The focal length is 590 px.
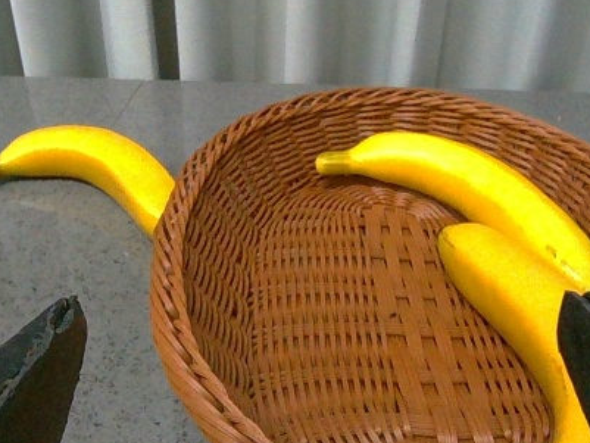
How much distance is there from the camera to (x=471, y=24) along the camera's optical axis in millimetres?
625

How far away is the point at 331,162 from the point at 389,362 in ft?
0.51

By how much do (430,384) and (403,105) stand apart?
0.696ft

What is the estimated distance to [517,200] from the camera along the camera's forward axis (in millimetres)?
346

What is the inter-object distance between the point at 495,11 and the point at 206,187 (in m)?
0.44

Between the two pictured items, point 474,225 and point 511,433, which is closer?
point 511,433

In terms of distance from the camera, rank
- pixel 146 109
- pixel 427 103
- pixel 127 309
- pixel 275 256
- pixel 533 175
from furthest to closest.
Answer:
pixel 146 109
pixel 427 103
pixel 533 175
pixel 275 256
pixel 127 309

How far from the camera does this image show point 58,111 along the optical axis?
54.1 cm

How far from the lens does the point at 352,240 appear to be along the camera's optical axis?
36.6 cm

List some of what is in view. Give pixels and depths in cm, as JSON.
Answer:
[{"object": "inner banana", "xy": [464, 186], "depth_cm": 37.2}]

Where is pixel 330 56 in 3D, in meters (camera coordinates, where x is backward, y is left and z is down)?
(-0.641, -0.039, -0.183)

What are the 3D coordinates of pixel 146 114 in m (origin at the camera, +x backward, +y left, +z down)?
(-0.542, 0.141, -0.102)

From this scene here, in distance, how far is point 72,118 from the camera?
530 mm

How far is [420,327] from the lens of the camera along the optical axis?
0.31 metres

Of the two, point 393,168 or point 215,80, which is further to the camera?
point 215,80

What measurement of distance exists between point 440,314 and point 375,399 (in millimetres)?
70

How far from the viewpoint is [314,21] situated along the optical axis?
602 millimetres

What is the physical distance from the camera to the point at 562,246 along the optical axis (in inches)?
12.31
